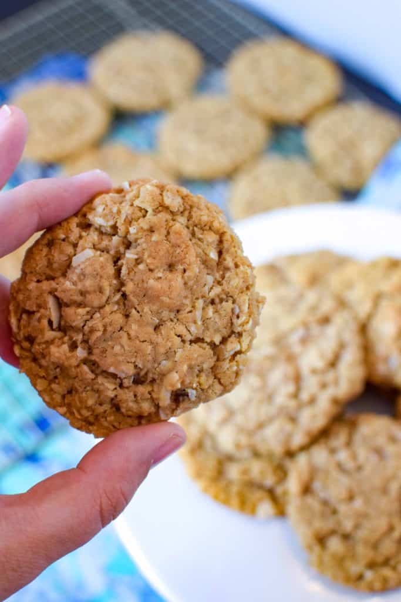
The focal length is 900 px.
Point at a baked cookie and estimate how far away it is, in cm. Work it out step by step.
Pixel: (134, 307)
Opposite edges: (41, 394), (226, 224)
Apparent size = √((226 − 41)² + (394 − 224)²) = 251 px
Physical size ≈ 6.6 cm
Depth = focal length × physical size / apparent size = 900 × 6.6 / 251 = 23.7 cm
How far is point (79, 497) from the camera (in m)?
0.230
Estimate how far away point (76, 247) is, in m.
0.240
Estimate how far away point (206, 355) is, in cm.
23.5
